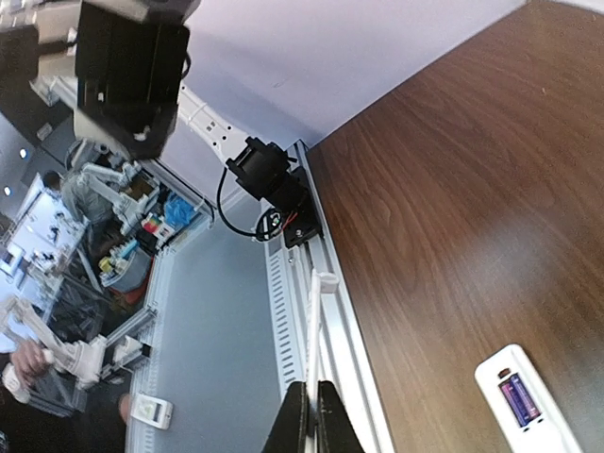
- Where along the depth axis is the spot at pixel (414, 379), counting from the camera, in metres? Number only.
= 0.287
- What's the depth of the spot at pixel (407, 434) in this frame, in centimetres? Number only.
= 25.6
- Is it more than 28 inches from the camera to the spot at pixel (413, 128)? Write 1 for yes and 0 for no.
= 0
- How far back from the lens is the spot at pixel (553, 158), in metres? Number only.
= 0.308
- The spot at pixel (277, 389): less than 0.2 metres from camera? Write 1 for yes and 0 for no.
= 0
